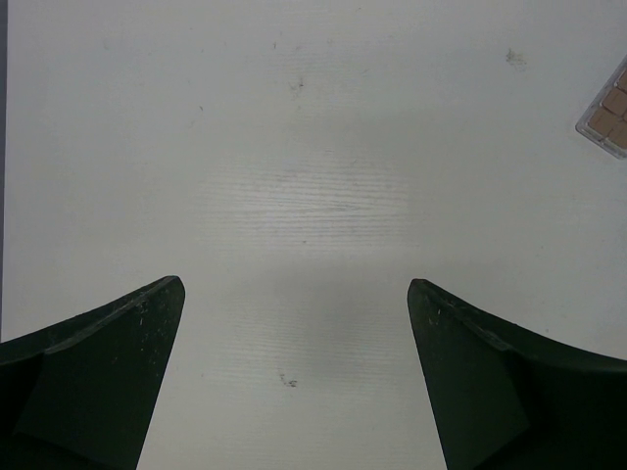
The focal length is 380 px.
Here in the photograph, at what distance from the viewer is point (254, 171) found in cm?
35.1

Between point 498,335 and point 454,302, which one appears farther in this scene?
point 454,302

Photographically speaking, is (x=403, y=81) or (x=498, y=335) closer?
(x=498, y=335)

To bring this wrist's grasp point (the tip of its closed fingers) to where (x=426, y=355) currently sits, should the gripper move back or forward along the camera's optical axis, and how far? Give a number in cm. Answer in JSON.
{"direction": "back", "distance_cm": 2.2}

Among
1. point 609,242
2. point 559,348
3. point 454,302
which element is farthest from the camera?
point 609,242

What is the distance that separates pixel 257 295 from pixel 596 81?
0.356 meters

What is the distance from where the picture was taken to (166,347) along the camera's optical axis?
0.134 metres

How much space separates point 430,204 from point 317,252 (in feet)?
0.359

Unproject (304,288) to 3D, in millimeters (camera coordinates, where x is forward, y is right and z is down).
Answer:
(348, -5, 43)

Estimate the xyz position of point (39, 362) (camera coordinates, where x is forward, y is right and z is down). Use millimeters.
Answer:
(71, -51, 23)

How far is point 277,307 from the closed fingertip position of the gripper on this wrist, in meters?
0.206

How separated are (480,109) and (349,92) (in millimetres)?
118

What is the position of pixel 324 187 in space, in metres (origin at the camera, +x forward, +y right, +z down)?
(0.347, 0.014, -0.049)

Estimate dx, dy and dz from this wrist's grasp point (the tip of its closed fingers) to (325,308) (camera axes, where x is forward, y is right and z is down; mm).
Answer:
(197, 20, 44)

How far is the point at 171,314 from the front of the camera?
0.139 meters

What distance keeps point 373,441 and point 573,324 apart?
0.675 ft

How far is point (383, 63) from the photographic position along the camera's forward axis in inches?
13.56

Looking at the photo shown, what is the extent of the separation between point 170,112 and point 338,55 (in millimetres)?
163

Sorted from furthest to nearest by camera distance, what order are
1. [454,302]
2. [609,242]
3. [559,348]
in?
[609,242], [454,302], [559,348]

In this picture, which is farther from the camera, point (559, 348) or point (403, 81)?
point (403, 81)

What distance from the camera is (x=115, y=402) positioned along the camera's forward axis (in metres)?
0.099

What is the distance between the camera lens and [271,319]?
1.147 feet

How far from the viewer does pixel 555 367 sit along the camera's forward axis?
62 millimetres

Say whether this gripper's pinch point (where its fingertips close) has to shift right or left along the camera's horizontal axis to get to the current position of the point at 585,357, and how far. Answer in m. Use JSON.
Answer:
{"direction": "right", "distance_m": 0.059}

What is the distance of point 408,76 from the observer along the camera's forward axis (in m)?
0.343

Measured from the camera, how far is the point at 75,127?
36.0 cm

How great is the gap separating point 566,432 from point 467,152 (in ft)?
1.037
